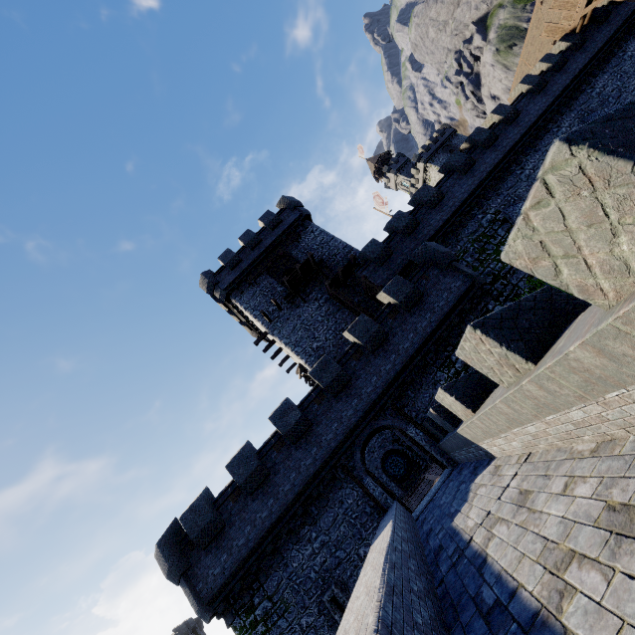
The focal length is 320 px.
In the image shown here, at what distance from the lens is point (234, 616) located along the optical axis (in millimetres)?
13565

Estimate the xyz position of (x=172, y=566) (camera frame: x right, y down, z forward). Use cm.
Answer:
(-642, 1105, 1413)

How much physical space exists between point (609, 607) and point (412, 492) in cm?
2613

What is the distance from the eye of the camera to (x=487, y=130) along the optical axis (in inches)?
962

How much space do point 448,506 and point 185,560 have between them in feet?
40.4

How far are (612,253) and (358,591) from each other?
5.42 meters

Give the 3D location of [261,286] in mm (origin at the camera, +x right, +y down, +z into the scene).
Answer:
(-4691, -2638, 26576)

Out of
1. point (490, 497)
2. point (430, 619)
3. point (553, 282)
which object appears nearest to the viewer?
point (553, 282)

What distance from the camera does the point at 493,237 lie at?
2160cm

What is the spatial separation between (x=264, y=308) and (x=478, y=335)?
21.9 meters

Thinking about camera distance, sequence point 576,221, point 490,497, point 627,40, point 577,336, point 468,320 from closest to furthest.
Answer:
point 576,221, point 577,336, point 490,497, point 468,320, point 627,40

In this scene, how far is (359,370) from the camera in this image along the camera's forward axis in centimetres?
1644

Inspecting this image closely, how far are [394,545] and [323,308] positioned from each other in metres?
19.1

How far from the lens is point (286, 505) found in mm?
14530

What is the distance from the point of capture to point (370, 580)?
14.7 feet

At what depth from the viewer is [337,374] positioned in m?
16.1

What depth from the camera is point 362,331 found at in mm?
16750

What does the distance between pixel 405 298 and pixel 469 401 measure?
976 cm

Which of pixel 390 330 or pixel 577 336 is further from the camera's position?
pixel 390 330

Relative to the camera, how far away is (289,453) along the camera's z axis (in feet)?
50.9

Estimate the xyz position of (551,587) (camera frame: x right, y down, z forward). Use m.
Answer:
(2.17, 2.50, 2.95)

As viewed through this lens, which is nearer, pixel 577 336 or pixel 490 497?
pixel 577 336

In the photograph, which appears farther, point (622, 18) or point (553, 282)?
point (622, 18)
